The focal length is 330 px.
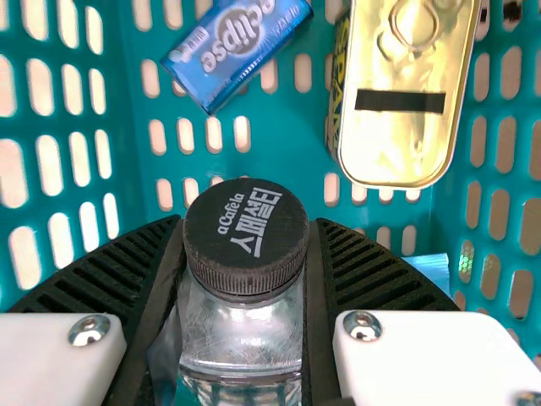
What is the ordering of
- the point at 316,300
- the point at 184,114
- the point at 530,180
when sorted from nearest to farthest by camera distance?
the point at 316,300, the point at 530,180, the point at 184,114

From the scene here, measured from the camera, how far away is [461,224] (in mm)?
191

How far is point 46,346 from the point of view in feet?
0.20

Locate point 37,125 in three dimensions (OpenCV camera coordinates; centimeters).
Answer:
(-9.6, -3.0, 13.4)

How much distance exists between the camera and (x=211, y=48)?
169mm

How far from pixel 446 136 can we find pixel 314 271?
10.7cm

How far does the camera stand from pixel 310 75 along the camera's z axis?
195mm

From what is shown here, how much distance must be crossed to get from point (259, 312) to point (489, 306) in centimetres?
14.2

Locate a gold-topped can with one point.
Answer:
(407, 105)

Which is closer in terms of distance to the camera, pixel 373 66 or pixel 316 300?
pixel 316 300

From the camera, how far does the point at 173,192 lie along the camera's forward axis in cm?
21.7

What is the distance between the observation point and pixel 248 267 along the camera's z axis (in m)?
0.09

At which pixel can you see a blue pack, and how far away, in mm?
(238, 48), 169 mm

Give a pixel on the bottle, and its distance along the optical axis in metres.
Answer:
[243, 326], 0.100 metres

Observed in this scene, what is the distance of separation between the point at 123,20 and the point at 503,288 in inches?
9.80

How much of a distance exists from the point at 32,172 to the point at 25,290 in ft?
0.16

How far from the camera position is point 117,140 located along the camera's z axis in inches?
7.40

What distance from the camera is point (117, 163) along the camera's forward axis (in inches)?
7.38

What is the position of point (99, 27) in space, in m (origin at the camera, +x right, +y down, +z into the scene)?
(-0.090, -0.089, 0.171)

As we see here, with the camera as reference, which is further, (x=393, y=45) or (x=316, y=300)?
(x=393, y=45)
